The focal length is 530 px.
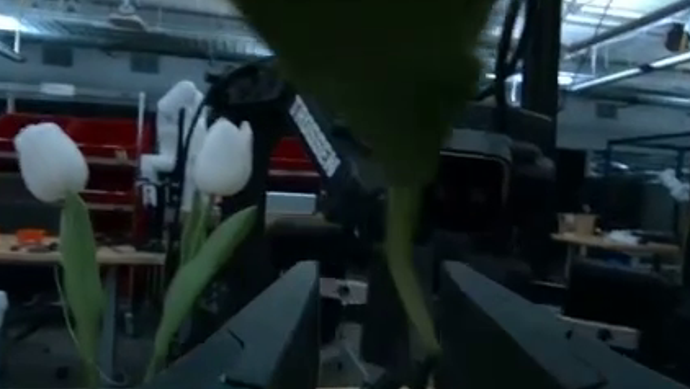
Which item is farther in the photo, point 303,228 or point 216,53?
point 216,53

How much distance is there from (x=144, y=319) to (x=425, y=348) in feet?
11.617

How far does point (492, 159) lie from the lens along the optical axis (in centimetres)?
25.6

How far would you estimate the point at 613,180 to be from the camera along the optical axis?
5.327 metres

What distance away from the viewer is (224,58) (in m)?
4.833

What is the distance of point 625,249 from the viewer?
4811mm

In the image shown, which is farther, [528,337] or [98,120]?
[98,120]

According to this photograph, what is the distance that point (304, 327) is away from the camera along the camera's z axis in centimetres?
8.1

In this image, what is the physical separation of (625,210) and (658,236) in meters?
0.382

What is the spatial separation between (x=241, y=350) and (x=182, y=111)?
2.597 meters

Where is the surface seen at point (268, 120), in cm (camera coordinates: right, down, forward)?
(-7.5, -7.3, 52.1)

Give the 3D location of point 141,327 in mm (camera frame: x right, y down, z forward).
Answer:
(-1316, 862, 3387)

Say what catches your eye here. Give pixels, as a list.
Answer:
- stem (409, 306)

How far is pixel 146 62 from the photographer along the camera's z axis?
4.687 meters

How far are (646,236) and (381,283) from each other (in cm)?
573.3

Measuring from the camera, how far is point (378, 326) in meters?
0.235

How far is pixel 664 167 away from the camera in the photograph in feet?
17.568

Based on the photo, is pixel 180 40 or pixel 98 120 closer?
pixel 98 120
